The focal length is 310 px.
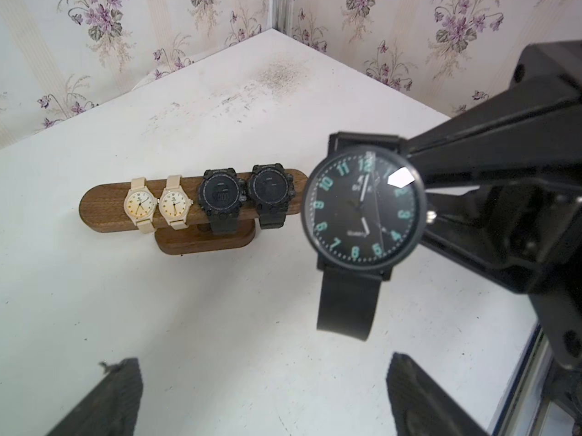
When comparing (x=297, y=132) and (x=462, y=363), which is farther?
(x=297, y=132)

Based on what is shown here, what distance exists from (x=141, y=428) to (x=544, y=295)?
323 millimetres

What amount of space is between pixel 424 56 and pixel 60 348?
0.749 meters

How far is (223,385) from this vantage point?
312mm

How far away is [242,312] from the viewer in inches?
13.92

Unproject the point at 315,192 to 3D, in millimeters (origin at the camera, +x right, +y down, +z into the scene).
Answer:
(8, -8, 105)

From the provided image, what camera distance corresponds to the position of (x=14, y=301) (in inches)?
13.12

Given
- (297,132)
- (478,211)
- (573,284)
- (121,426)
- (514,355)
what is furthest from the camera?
(297,132)

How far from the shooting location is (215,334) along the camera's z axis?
33.7 cm

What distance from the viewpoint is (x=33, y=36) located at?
1.448 feet

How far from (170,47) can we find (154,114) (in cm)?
19.0

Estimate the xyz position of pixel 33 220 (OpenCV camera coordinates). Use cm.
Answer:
(-35.2, 0.2, 39.3)

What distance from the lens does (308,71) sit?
651 mm

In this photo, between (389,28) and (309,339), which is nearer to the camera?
(309,339)

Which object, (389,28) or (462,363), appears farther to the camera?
(389,28)

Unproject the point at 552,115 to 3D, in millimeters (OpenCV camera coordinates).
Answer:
(79, -30, 99)

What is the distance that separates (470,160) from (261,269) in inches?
12.11

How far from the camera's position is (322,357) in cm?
33.7

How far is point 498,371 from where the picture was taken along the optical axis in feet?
1.142

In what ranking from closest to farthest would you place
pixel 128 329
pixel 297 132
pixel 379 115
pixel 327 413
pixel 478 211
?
pixel 478 211, pixel 327 413, pixel 128 329, pixel 297 132, pixel 379 115

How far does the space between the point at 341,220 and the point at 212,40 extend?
0.738 m

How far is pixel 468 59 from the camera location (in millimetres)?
592

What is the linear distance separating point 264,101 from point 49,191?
0.382 meters
